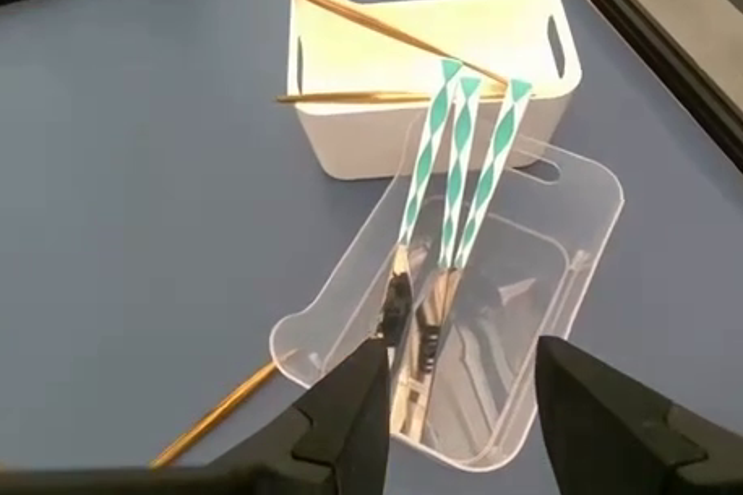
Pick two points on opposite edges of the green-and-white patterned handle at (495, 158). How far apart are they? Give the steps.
True size ≈ 11.7 cm
Edges: (460, 267), (521, 82)
Apparent size = √((521 - 460)² + (267 - 82)²) = 195 px
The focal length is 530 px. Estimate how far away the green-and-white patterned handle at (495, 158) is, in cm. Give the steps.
Depth = focal length × true size / apparent size = 530 × 11.7 / 195 = 31.8 cm
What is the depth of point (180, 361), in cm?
35.2
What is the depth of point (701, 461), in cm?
6.0
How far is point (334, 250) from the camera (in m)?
0.39
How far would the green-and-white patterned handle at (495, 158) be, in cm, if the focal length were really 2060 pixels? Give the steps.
Depth = focal length × true size / apparent size = 2060 × 11.7 / 195 = 123.6 cm
